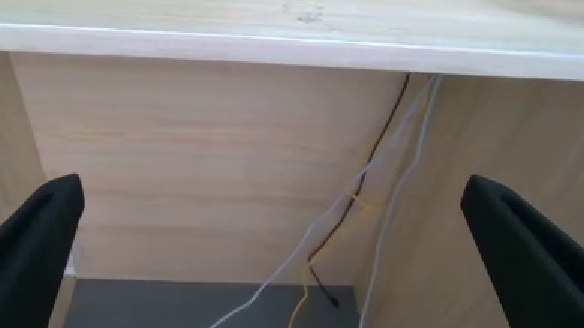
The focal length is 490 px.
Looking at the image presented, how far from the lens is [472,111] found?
2.684 ft

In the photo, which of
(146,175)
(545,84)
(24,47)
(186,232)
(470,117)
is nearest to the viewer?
(24,47)

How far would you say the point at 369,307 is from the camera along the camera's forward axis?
1.24m

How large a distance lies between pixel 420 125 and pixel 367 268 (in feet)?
1.43

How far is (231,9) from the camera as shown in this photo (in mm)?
353

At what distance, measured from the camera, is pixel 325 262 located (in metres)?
1.30

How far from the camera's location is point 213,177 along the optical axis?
1092 millimetres

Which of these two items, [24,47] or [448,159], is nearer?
[24,47]

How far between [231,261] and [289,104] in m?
0.50

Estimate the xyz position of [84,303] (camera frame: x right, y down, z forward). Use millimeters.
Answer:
(-528, 355, 1234)

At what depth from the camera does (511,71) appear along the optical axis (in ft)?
1.13

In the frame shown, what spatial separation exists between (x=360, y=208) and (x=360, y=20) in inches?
33.28

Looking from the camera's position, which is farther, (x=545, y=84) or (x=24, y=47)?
(x=545, y=84)

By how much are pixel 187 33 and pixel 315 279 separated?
1110 millimetres

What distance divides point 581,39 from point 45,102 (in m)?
0.87

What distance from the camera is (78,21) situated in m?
0.31

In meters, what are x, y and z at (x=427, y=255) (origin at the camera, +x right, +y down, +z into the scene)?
(0.242, 0.166, 0.933)

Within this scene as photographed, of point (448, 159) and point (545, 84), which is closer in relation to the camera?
point (545, 84)

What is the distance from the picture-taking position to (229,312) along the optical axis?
4.179ft

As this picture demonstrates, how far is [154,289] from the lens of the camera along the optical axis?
1.29m

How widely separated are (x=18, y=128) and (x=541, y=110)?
0.85 metres

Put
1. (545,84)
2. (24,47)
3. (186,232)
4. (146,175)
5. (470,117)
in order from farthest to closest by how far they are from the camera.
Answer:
(186,232) > (146,175) > (470,117) > (545,84) > (24,47)

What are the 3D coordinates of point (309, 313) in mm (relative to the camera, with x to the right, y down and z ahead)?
(45, 387, 1299)
